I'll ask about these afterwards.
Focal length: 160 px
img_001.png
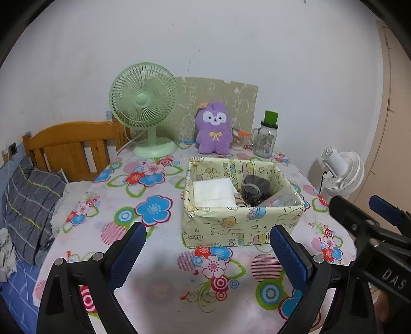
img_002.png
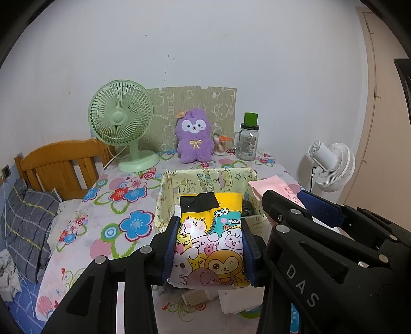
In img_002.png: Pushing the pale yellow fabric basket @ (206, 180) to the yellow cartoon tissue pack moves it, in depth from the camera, closer
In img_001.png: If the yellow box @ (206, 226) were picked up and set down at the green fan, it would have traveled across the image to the left.
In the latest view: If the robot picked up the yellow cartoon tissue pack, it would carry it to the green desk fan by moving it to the left in the frame.
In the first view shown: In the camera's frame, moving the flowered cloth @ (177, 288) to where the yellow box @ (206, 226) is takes 4.2 cm to the right, 9.5 cm up and 2.5 cm forward.
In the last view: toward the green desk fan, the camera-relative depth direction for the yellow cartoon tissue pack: farther
